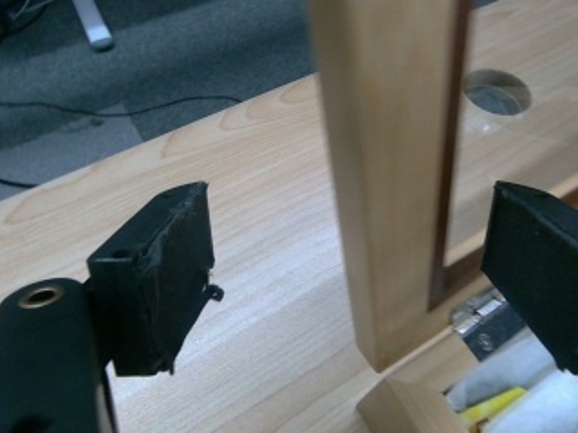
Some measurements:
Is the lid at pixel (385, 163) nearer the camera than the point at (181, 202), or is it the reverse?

The lid at pixel (385, 163), by the look of it.

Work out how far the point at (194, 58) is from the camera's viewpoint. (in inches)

The camera is 52.1 inches from the point at (194, 58).

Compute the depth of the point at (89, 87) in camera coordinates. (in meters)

Maybe 1.260 meters.

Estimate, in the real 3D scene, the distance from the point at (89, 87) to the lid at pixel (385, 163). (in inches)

I'd say 55.4 inches.

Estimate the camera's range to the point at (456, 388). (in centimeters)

It's 13.0 centimeters away.

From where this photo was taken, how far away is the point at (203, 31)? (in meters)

It's 1.399 meters away.

